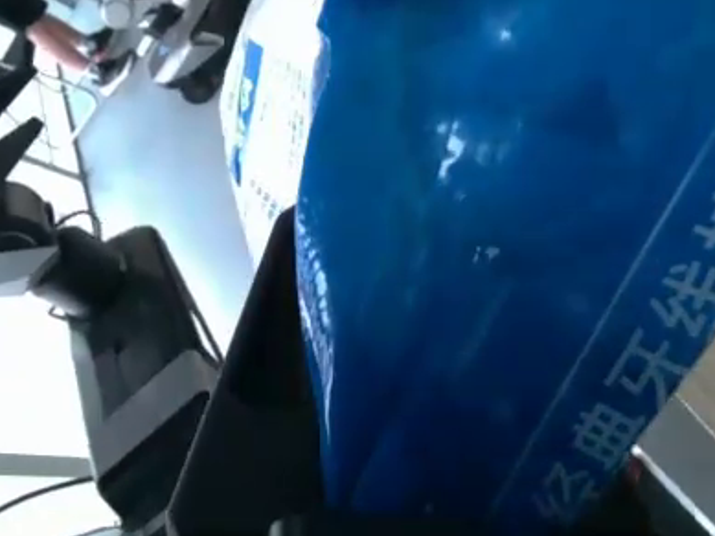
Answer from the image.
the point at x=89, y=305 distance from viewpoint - 68.1 centimeters
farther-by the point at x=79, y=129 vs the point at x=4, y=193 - 270.4 centimeters
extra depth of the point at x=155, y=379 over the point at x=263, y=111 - 47.1 centimeters
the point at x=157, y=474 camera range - 55.3 centimeters
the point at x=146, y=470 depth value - 55.4 centimeters
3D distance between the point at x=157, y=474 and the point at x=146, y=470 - 1.1 centimeters
